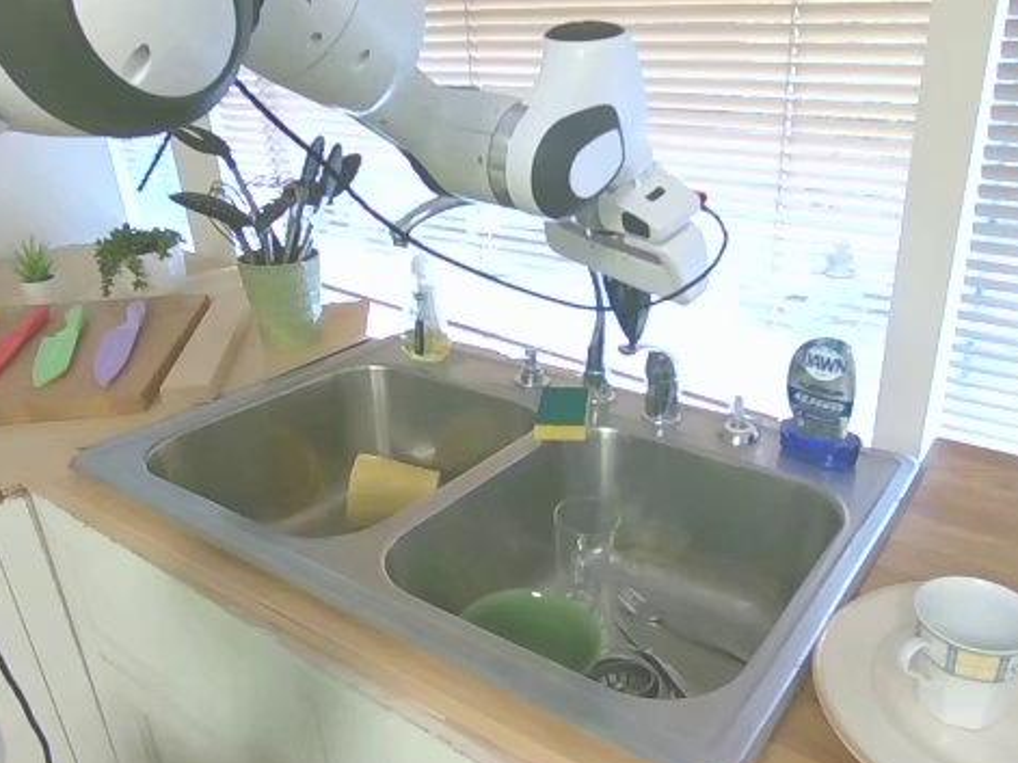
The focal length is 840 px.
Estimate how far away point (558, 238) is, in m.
0.900
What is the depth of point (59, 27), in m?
0.313
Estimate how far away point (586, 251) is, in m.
0.875
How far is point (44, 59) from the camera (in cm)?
32.0
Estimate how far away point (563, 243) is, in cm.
89.9
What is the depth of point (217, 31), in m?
0.352
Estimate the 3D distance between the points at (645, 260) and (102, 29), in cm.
55.5
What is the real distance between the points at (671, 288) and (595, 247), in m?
0.101
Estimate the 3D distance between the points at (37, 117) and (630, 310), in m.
0.607
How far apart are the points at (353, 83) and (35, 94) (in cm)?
19.8
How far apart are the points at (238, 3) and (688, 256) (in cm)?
48.9
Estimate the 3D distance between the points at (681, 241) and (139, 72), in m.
0.521
